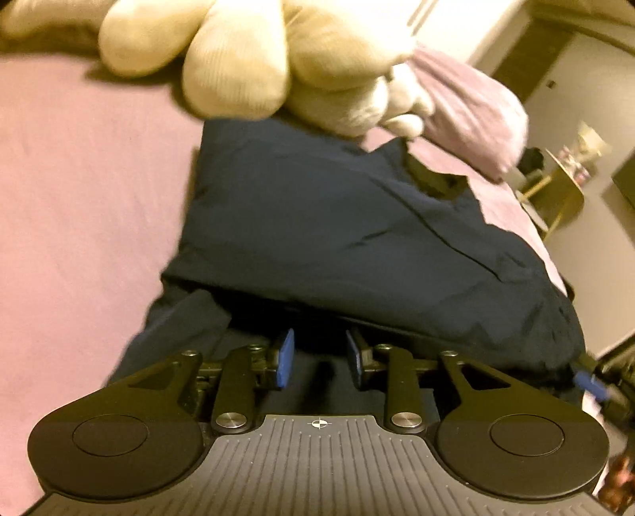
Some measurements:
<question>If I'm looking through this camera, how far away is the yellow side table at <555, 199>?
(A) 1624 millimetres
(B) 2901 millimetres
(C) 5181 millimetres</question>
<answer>A</answer>
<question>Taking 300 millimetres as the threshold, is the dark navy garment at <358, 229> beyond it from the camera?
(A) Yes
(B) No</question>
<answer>B</answer>
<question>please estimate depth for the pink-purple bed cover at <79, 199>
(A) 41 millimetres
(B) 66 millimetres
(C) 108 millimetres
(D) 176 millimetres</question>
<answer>D</answer>
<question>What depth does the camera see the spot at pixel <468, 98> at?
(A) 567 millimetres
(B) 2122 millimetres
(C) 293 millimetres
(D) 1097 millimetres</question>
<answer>A</answer>
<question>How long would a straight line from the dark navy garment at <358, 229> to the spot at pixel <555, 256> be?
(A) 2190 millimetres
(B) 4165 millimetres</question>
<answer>A</answer>
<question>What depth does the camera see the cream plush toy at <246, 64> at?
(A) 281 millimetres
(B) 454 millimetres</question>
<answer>A</answer>
